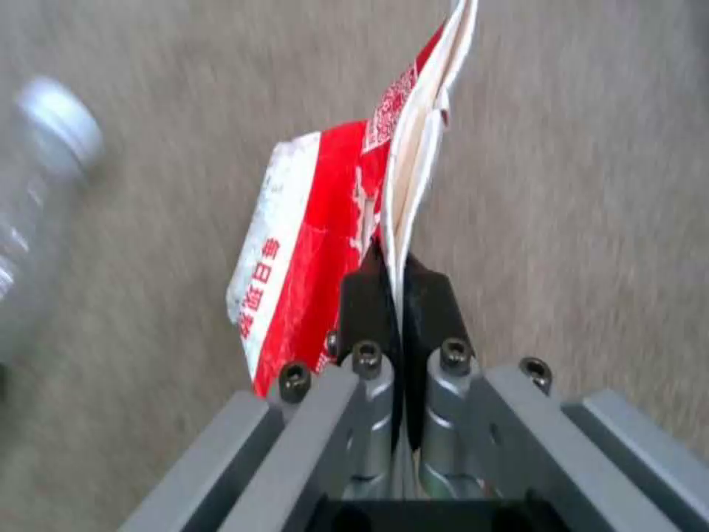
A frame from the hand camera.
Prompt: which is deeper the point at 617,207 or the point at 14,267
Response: the point at 617,207

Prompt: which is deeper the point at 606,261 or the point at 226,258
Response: the point at 606,261

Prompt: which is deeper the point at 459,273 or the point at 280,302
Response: the point at 459,273

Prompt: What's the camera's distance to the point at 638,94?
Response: about 29.9 cm

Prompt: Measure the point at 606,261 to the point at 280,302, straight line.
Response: about 22.1 cm

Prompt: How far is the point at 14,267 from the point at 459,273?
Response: about 25.1 cm

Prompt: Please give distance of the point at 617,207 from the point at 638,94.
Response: about 9.7 cm

